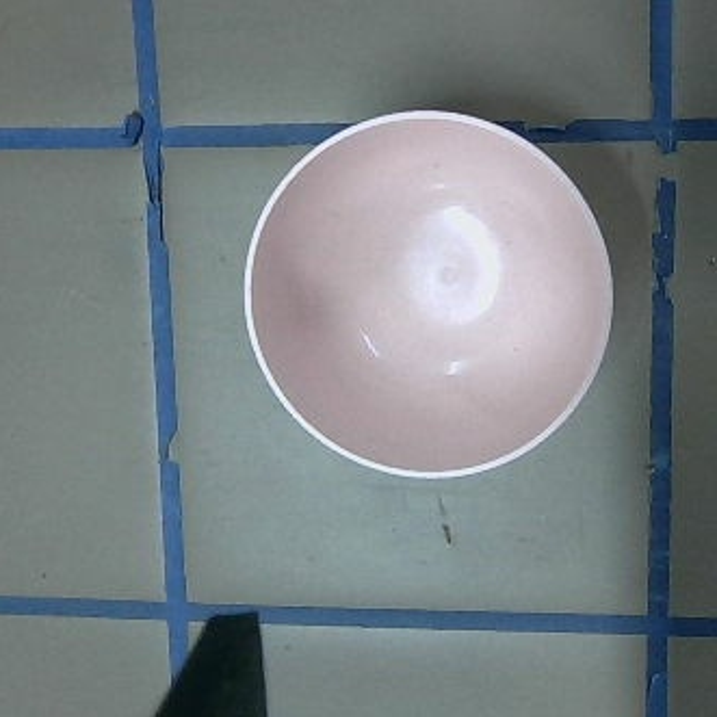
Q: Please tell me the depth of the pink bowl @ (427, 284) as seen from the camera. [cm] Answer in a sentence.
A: The camera is separated from the pink bowl @ (427, 284) by 46.6 cm.
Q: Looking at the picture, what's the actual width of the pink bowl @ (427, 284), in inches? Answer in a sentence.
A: The estimated width of the pink bowl @ (427, 284) is 5.9 in.
